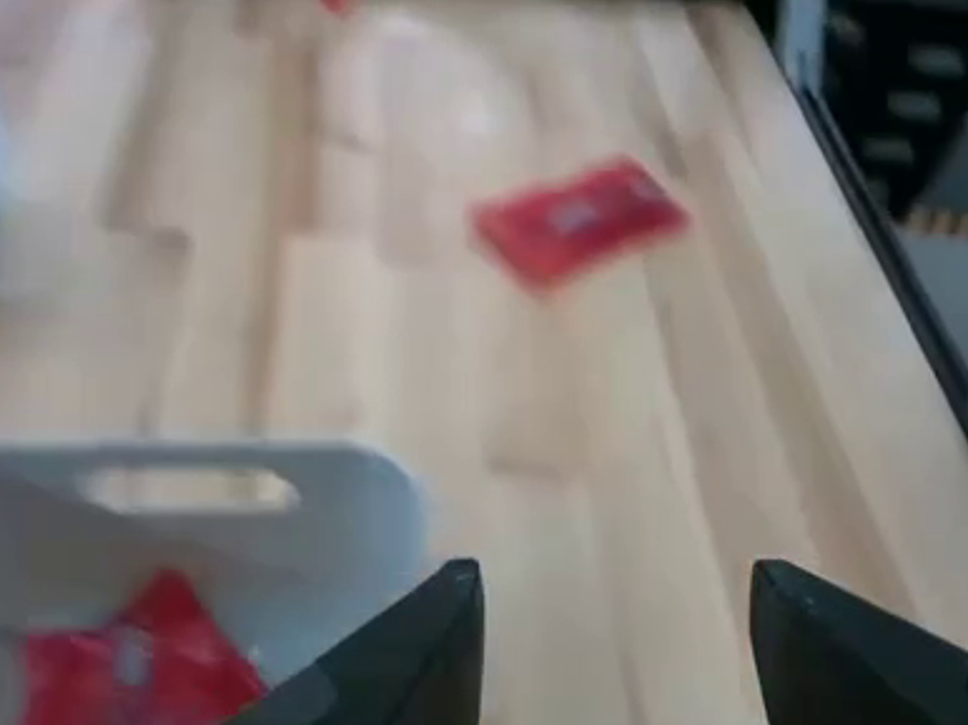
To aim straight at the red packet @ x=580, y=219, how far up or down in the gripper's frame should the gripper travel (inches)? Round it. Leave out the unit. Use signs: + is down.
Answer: -1
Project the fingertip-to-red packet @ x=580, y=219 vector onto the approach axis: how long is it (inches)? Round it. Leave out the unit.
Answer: 14
